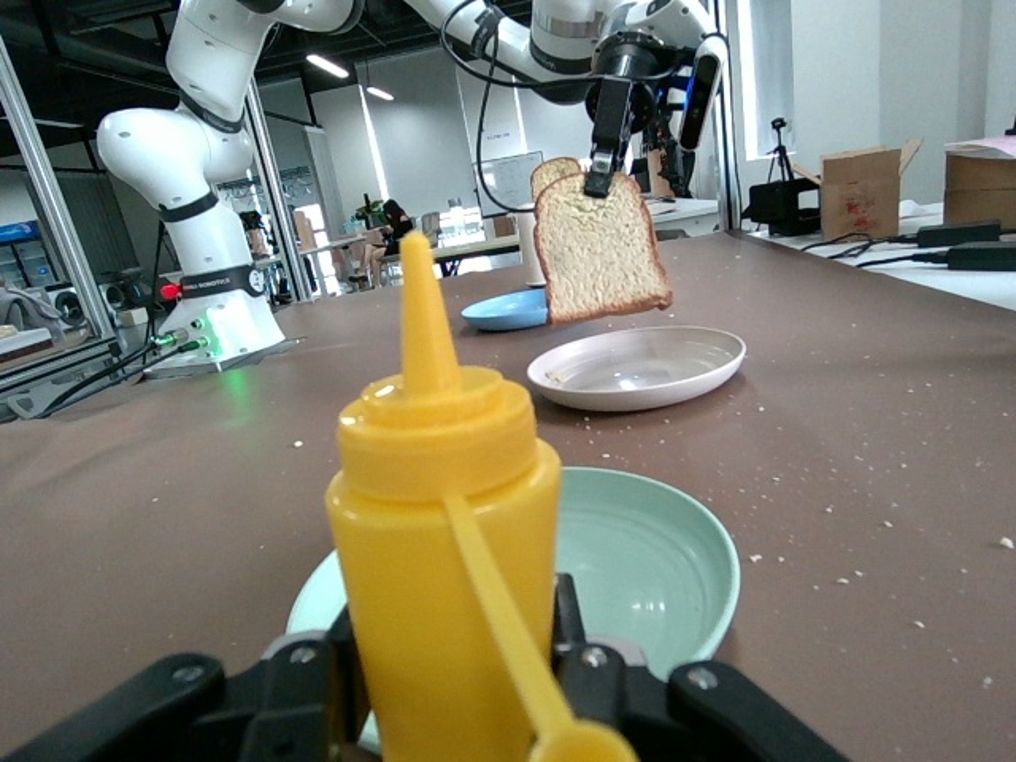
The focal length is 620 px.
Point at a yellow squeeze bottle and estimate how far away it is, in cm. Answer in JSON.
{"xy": [442, 429], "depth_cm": 9.8}
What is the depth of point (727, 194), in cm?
153.2
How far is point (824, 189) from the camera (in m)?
1.18
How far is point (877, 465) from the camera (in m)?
0.36
